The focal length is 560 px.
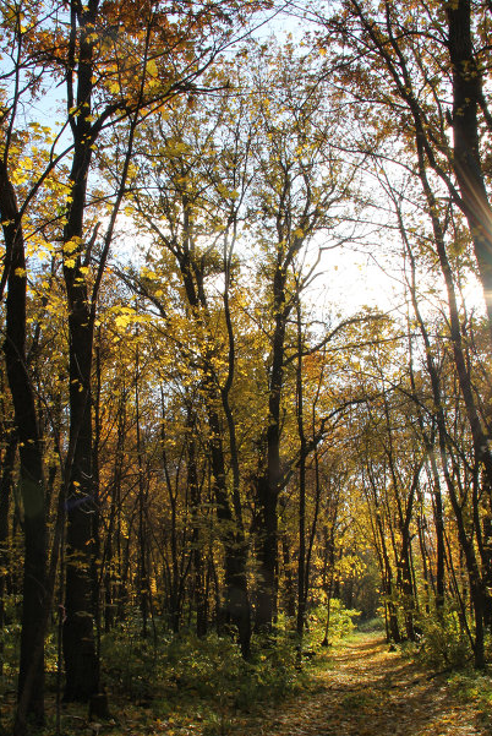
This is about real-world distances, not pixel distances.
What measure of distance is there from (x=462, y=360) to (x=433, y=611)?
7.65 m

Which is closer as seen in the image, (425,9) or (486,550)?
(425,9)

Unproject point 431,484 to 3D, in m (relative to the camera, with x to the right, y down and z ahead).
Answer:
(5.54, 3.50, 16.89)

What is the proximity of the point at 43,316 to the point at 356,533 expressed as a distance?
24640 millimetres

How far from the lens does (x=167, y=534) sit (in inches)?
1140

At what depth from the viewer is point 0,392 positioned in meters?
14.8

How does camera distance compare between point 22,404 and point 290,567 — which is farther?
point 290,567

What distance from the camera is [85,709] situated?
7676 millimetres

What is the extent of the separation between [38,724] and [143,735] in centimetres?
134

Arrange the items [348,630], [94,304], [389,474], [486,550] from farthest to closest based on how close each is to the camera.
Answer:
[348,630] → [389,474] → [486,550] → [94,304]

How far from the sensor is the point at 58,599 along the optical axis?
14.2 meters

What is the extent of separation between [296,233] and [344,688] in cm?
1113

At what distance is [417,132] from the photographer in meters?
8.11

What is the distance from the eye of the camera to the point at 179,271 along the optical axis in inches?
651

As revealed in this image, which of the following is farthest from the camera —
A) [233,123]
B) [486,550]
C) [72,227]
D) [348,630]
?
[348,630]

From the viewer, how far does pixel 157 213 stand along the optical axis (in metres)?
15.3

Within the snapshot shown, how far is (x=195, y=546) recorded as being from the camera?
12.2 m

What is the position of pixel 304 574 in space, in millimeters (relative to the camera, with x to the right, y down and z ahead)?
(1830, 6537, 17432)

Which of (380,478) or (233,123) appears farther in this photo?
(380,478)

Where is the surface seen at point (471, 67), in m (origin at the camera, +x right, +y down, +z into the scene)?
(2.81, -3.72, 7.49)

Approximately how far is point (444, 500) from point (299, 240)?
13749 mm

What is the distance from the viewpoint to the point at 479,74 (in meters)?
7.48

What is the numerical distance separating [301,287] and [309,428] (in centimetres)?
441
